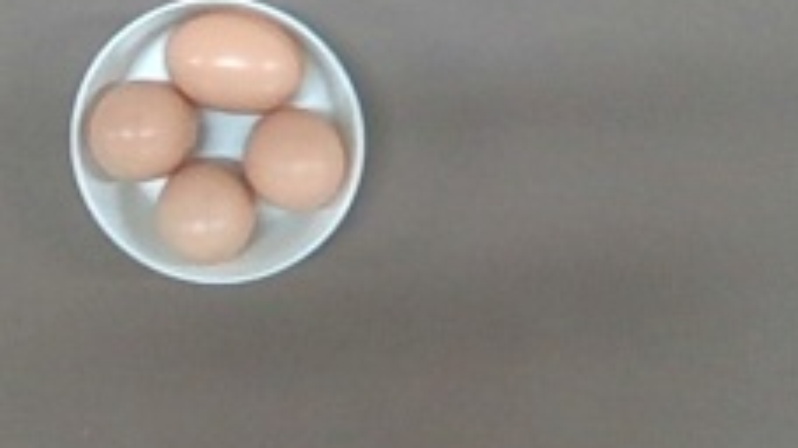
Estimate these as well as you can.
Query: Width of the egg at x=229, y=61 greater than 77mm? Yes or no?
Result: No
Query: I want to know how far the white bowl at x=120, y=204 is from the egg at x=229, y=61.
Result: About 78mm
